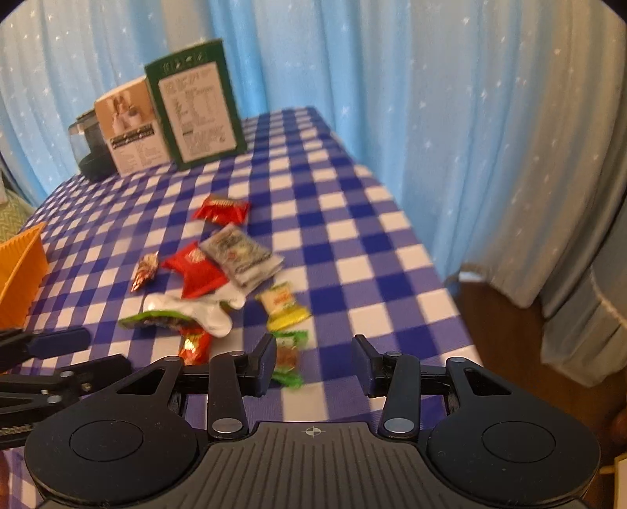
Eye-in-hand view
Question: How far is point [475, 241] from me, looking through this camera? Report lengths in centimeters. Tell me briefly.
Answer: From the lens, point [475, 241] is about 95.6 cm away.

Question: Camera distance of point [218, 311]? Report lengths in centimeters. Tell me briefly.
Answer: The distance between the lens and point [218, 311] is 20.8 cm.

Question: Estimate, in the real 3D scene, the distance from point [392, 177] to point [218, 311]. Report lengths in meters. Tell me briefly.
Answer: distance from point [392, 177] to point [218, 311] is roughly 0.727 m

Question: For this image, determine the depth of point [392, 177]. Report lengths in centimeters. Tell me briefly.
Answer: Point [392, 177] is at a depth of 79.9 cm.

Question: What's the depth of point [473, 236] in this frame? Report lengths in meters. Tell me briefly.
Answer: The range from the camera to point [473, 236] is 0.937 m.

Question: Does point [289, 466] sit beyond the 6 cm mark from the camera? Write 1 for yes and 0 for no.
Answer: 0

